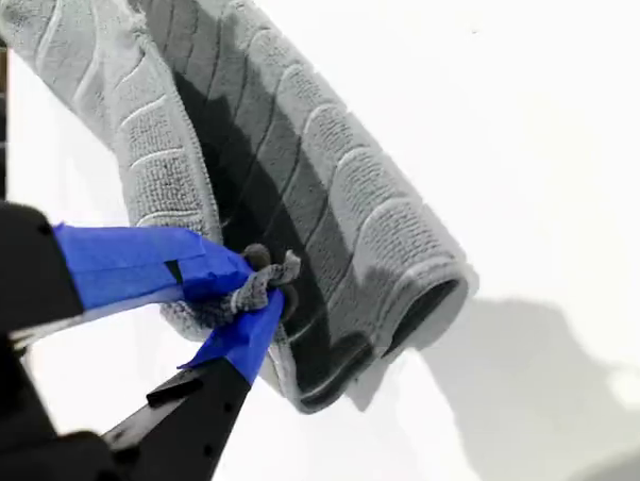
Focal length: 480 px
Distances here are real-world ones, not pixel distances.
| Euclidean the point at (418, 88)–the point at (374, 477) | 6 in |
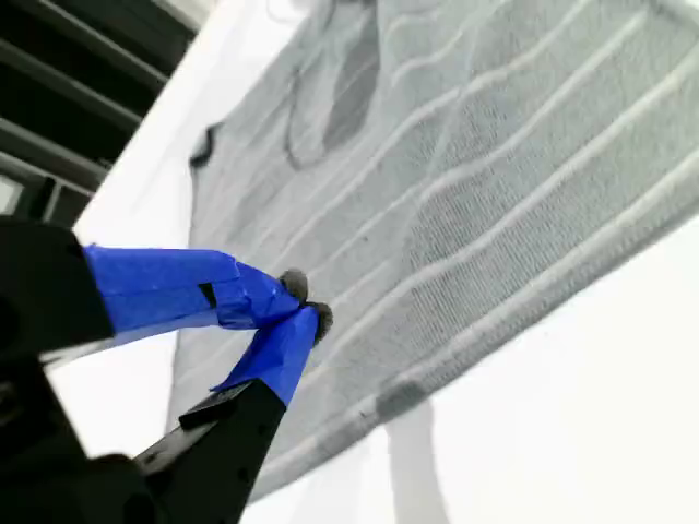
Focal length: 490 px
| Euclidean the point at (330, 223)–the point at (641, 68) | 5 in |
